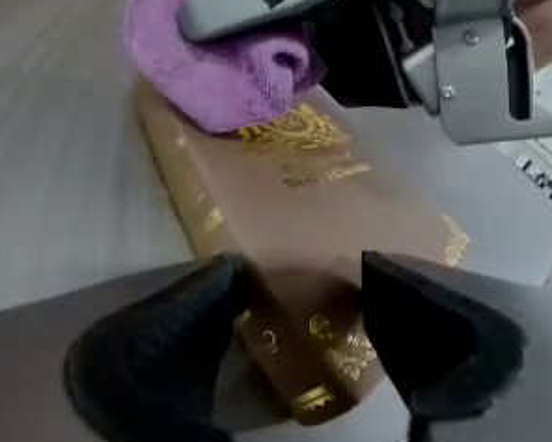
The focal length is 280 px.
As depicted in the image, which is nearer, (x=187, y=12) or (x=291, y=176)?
(x=187, y=12)

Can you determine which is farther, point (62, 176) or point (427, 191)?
point (427, 191)

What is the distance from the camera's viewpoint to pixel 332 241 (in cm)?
12.7

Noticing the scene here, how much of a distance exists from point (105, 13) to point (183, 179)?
1.082 ft

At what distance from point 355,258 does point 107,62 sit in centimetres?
27.0

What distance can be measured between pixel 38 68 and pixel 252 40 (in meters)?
0.205

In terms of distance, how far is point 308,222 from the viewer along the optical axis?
0.439ft

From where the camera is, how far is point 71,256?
12.3 cm

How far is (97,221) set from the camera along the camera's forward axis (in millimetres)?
139

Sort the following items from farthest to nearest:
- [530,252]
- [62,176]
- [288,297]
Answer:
1. [530,252]
2. [62,176]
3. [288,297]

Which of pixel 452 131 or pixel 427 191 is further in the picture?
pixel 427 191

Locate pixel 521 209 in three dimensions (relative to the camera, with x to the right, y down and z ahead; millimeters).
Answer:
(408, 12, 392)

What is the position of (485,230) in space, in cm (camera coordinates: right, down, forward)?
(24.8, 2.7, 30.1)

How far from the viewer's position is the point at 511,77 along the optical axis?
9.1cm

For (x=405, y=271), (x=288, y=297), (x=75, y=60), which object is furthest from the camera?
(x=75, y=60)

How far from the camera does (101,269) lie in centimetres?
12.7

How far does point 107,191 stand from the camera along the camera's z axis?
150mm

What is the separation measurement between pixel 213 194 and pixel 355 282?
0.232 ft

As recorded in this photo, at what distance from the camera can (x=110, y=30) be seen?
9.98 inches

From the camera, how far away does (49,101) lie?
0.534ft

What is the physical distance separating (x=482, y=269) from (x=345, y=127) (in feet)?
0.635

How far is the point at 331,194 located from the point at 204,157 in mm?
70

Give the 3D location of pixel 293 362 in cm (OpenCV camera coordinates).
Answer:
(0.6, 5.1, 10.3)
